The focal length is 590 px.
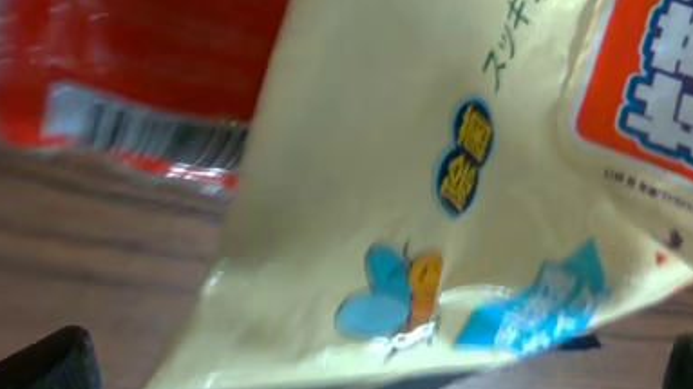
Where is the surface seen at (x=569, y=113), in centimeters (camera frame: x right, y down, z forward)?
(4.2, -1.5, 10.7)

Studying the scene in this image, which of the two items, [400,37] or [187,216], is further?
[187,216]

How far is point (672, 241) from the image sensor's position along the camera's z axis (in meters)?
0.10

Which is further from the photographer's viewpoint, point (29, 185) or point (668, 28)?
point (29, 185)

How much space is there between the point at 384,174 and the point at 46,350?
0.06m

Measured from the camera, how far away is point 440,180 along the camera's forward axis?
9.6 centimetres

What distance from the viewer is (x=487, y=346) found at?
0.10 m

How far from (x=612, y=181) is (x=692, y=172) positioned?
0.046 feet

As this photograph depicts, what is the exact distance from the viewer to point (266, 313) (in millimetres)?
90

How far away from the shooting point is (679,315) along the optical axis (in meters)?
0.20

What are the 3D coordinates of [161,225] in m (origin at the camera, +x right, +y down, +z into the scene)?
(-0.042, 0.007, 0.137)

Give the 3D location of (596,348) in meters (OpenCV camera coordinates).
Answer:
(0.083, 0.051, 0.195)

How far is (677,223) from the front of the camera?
0.10m

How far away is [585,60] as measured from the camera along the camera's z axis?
10.8 cm

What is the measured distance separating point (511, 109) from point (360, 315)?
0.04m

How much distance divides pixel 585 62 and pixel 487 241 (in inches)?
1.58

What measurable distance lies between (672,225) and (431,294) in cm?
4.8

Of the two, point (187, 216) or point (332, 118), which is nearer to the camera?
point (332, 118)

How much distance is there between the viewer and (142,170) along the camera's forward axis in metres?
0.13

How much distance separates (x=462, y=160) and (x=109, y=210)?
8.0 centimetres

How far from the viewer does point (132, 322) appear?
14.2 centimetres
